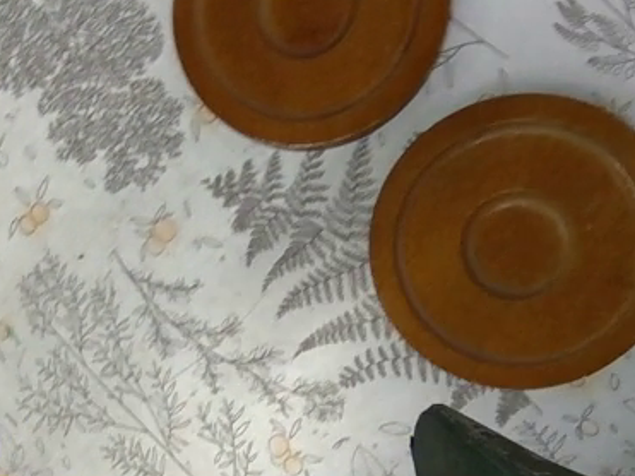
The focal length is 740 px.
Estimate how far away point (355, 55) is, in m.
0.29
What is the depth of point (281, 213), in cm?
30.9
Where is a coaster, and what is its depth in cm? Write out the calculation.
Location: (524, 216)
Endpoints: (527, 95), (527, 387)
Size in the image = 387 - 95 = 292 px
True size ~ 10.8 cm
Depth = focal length * true size / size in the image = 740 * 10.8 / 292 = 27.4 cm
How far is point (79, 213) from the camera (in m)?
0.33
